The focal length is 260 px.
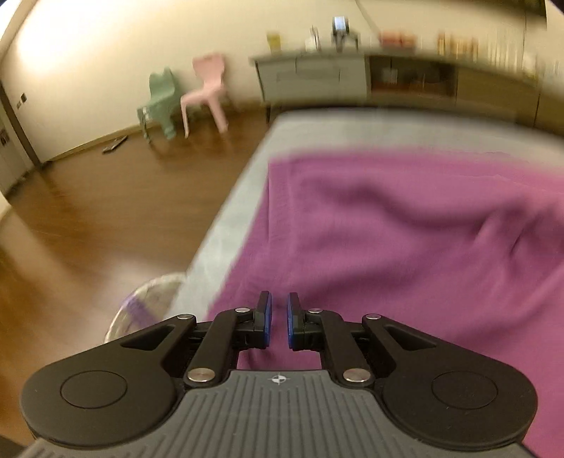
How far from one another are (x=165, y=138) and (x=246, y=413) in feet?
7.20

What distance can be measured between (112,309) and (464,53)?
7.141 ft

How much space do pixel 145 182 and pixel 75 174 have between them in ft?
4.88

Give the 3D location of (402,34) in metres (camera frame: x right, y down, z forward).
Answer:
(0.681, -1.150, 1.031)

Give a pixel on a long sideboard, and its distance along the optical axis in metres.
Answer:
(353, 74), 1.127 metres

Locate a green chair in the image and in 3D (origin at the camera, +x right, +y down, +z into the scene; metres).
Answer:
(160, 102), at (-0.897, -1.014, 1.634)

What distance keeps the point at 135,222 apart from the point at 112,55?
1.76m

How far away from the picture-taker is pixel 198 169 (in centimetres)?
137.1

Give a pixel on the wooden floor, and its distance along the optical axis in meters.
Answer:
[106, 211], 1.364 meters

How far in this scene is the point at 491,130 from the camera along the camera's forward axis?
343 millimetres

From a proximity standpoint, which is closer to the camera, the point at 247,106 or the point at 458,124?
the point at 458,124

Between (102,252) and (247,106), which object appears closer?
(102,252)

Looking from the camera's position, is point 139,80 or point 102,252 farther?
point 139,80

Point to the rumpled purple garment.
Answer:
(405, 240)

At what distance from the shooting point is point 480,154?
11.97 inches

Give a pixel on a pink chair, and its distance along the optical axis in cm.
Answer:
(206,92), 150.3 cm

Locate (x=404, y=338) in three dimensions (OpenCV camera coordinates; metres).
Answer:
(0.042, 0.035, 0.079)

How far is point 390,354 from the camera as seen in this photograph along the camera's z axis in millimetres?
65

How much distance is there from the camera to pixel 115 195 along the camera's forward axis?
1.46 meters

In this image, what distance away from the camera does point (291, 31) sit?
1278 millimetres

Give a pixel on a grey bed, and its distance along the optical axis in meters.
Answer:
(226,226), 0.310 meters

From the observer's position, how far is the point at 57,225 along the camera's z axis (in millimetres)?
1482

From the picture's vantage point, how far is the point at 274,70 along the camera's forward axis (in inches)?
48.46
